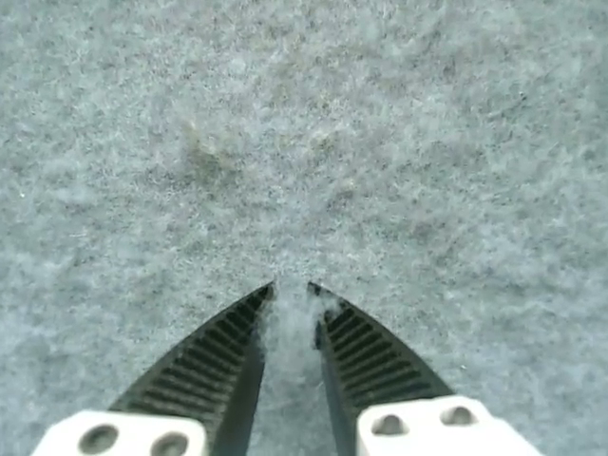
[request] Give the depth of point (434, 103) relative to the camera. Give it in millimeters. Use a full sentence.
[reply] The distance between the lens and point (434, 103) is 141 millimeters.
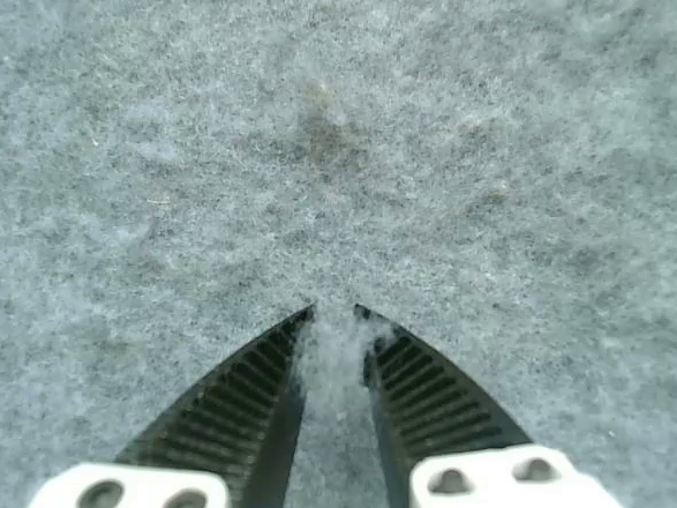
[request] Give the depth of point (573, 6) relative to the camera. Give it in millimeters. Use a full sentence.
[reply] The distance between the lens and point (573, 6) is 138 millimeters.
